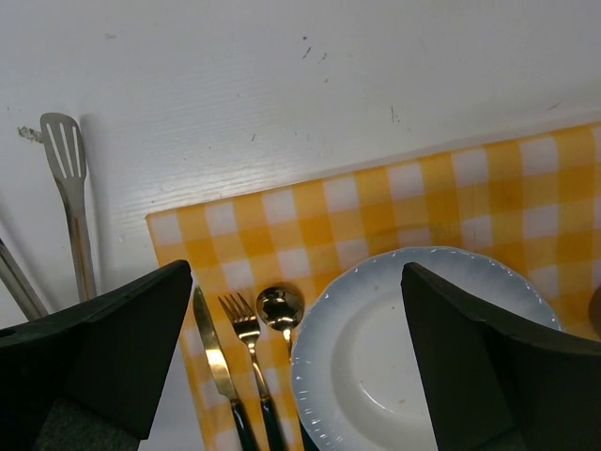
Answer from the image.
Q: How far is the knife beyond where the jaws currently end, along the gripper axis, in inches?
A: 1.4 inches
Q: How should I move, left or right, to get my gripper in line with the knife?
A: Left
